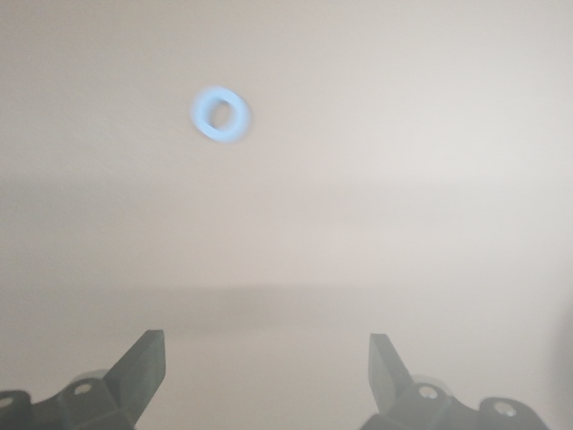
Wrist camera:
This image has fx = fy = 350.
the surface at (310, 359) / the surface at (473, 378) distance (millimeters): 125
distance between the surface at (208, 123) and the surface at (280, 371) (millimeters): 180
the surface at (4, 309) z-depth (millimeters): 235
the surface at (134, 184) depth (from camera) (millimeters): 227
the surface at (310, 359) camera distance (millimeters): 251
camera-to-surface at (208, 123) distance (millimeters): 219
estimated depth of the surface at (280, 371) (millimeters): 251
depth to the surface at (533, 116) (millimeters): 233
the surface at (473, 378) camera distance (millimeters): 259
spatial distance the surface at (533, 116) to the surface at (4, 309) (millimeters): 383
